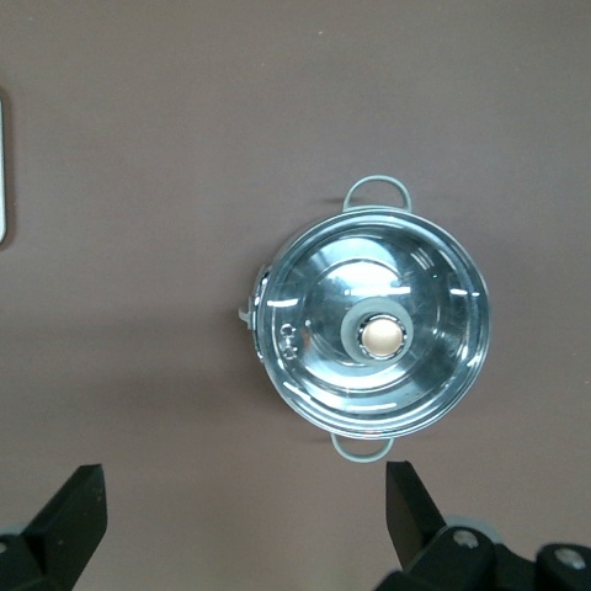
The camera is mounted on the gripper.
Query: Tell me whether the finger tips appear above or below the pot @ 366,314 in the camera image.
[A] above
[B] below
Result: B
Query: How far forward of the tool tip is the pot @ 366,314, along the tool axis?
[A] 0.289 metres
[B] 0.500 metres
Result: A
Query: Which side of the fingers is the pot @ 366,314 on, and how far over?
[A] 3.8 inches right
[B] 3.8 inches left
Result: A
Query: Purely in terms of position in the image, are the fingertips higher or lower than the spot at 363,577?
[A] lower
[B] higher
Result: B
